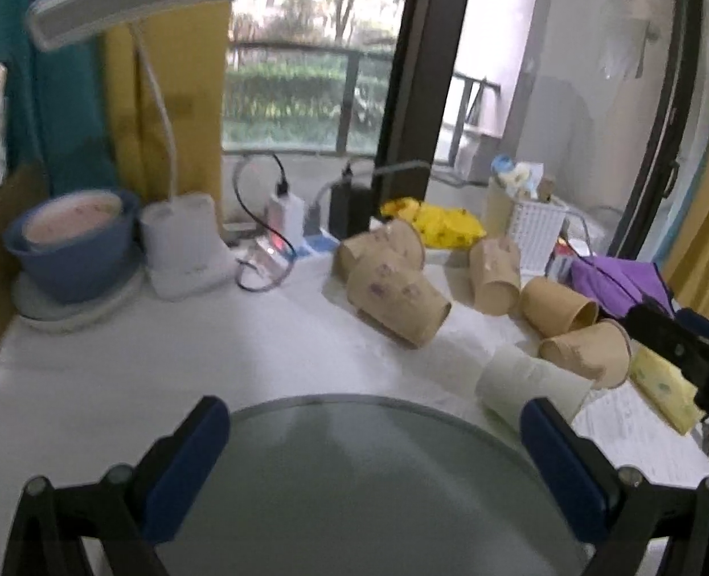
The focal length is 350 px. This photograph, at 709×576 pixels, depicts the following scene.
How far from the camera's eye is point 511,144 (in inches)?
23.29

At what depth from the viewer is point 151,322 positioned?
0.979ft

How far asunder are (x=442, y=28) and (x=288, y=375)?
494mm

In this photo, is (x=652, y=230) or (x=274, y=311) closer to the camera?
(x=274, y=311)

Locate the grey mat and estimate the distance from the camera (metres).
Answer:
(369,516), 0.183 metres

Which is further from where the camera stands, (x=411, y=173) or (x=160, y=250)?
(x=411, y=173)

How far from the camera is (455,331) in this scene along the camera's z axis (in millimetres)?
355

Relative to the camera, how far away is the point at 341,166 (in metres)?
0.545

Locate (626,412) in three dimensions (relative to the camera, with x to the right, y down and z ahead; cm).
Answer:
(28.0, 12.7, 26.1)

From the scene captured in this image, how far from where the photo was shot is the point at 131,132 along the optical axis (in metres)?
0.296

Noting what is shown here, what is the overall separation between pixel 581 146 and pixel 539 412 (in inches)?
32.43

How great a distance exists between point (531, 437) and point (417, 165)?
47.4 cm

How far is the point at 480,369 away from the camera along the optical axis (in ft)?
1.016

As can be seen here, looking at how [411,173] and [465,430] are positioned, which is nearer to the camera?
[465,430]

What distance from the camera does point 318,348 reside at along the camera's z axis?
0.309 m

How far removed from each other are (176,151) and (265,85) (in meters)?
0.187

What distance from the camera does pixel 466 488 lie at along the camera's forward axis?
203mm

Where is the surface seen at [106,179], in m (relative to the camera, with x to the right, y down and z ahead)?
(-0.299, -0.133, 0.326)
